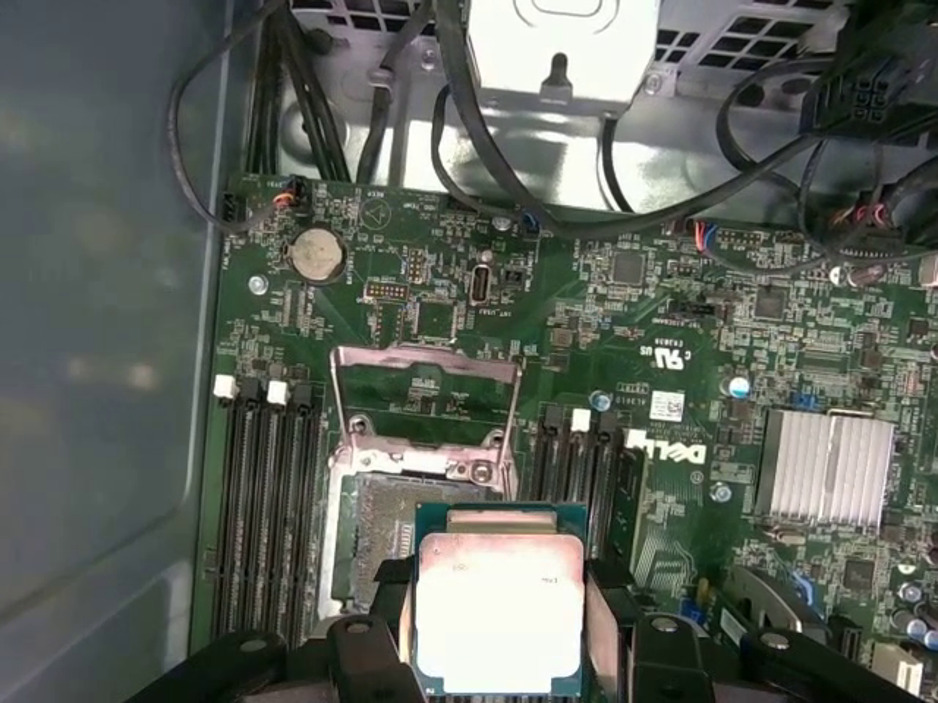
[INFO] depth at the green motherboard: 0.234 m
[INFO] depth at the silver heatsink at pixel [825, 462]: 0.225 m
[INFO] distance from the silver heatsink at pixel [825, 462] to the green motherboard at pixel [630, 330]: 0.091 m
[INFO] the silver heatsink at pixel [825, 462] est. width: 0.047 m
